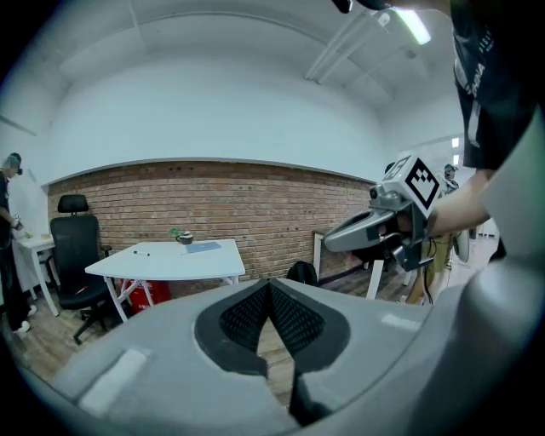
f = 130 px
Based on this photo, what's the distance between the spot at 315,184 and the spot at 217,107 (meters)?
Answer:
about 1.30 meters
Depth of the spot at 307,270 from the viewer (meters)?
Answer:
about 1.30 meters
please estimate depth for the spot at 315,184
Give it in meters.
Answer:
about 1.44 meters
